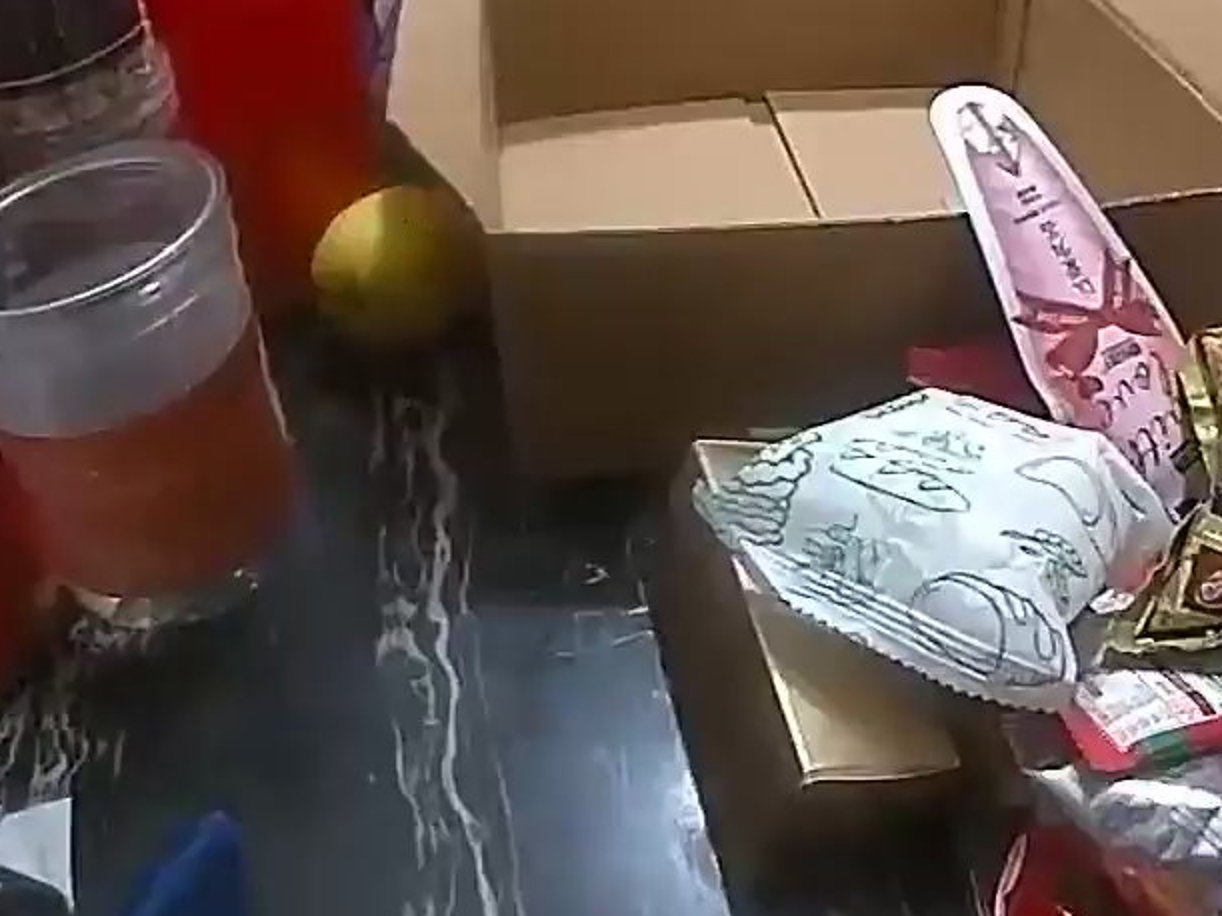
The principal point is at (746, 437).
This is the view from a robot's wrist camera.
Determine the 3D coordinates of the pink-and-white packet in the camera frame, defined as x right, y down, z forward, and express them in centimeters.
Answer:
[8.9, -3.1, 30.8]
